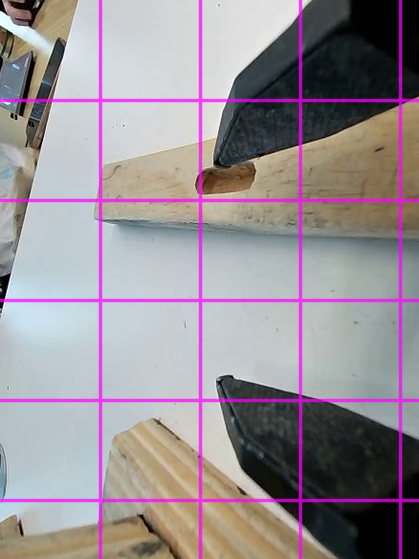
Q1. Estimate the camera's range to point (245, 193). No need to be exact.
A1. I'd say 114 millimetres.

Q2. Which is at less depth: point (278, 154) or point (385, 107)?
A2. Point (385, 107) is closest.

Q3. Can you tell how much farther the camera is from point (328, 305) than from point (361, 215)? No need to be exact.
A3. Something like 21 millimetres.

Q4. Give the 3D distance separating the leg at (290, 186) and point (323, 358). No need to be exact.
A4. My estimate is 63 millimetres.

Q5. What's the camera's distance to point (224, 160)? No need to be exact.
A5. That's 93 millimetres.

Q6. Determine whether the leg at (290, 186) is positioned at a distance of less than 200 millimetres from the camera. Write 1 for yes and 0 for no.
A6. 1

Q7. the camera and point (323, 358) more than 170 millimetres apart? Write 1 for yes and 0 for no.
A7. 0

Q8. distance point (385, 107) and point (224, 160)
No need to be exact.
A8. Looks like 45 millimetres.

